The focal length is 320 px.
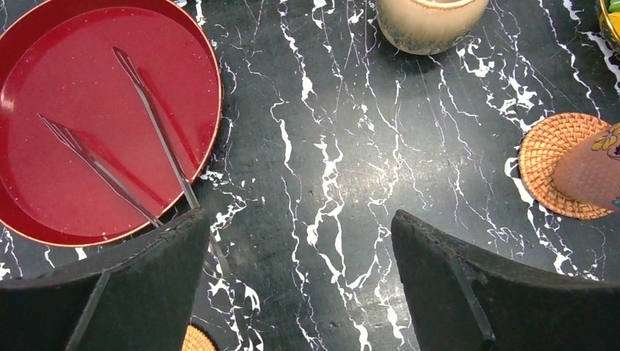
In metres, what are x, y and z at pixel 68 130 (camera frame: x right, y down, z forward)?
(-0.278, -0.057, 0.368)

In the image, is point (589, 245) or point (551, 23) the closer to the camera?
point (589, 245)

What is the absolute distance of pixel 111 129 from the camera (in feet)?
1.194

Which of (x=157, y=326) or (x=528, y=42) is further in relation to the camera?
(x=528, y=42)

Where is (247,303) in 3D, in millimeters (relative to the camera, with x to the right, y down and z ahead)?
(-58, 128, 321)

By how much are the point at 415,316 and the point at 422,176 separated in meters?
0.230

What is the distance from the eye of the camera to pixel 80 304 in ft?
0.210

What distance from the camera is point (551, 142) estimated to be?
12.41 inches

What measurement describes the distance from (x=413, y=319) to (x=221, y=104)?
0.280 m

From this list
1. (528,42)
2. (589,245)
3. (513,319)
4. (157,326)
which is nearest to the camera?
(513,319)

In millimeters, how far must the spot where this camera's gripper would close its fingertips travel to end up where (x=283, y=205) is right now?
187

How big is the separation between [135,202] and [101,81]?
0.517 ft

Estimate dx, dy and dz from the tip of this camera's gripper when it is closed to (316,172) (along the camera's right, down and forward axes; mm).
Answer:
(16, -24, 188)

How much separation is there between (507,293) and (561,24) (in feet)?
1.348

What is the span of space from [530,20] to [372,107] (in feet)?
0.657

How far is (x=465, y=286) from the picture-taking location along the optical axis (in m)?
0.082

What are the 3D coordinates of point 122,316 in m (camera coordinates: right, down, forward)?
(-0.046, 0.035, 0.078)

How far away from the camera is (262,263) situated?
32.7cm

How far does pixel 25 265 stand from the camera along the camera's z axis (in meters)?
0.349

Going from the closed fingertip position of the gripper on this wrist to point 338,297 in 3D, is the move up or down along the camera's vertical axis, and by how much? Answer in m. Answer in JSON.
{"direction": "down", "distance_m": 0.101}

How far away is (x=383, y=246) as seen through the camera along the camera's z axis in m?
0.319

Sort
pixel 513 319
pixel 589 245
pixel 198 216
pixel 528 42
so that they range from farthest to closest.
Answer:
1. pixel 528 42
2. pixel 589 245
3. pixel 198 216
4. pixel 513 319

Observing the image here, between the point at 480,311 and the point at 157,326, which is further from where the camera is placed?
the point at 157,326

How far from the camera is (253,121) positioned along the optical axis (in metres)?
0.353

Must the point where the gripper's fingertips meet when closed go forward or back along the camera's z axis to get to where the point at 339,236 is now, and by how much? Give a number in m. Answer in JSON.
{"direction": "forward", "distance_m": 0.175}

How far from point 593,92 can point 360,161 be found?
253 millimetres

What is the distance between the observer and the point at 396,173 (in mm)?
330
